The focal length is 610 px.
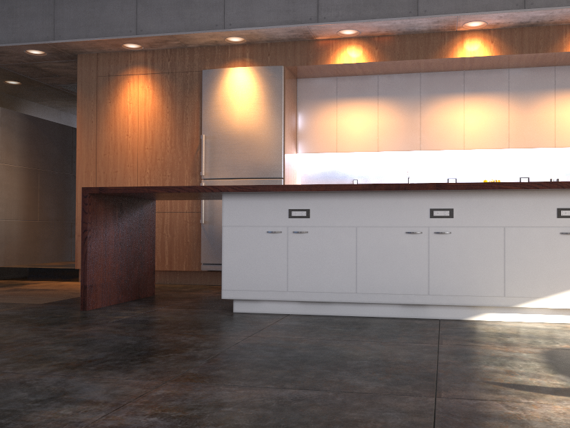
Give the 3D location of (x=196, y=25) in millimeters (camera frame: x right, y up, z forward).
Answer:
(-932, 1988, 6536)

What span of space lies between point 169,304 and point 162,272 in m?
1.98

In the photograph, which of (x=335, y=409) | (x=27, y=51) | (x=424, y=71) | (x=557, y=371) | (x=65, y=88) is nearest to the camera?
(x=335, y=409)

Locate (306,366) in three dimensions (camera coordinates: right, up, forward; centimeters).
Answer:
(10, -71, 284)

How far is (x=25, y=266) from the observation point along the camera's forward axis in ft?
25.8

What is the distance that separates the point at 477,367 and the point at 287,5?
4596 mm

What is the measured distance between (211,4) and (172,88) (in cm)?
111

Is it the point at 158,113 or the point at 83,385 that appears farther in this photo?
the point at 158,113

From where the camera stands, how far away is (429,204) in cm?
429

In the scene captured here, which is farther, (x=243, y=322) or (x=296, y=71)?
(x=296, y=71)

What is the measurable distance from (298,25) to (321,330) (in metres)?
3.58

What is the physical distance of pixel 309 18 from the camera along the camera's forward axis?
6.22 metres

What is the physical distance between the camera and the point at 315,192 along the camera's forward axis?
4496 millimetres

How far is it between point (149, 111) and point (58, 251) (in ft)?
9.68

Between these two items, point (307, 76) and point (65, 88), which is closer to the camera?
point (307, 76)

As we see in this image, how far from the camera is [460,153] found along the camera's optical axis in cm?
703

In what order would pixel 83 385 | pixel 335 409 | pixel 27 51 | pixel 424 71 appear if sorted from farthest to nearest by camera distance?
pixel 27 51 > pixel 424 71 > pixel 83 385 > pixel 335 409

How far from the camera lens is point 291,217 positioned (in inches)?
179

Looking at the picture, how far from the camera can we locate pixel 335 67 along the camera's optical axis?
6.78m

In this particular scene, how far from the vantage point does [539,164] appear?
268 inches

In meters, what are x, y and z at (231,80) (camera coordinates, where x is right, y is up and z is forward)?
(-0.60, 1.49, 6.87)

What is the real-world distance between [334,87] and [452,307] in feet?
12.0

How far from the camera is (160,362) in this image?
9.65 ft
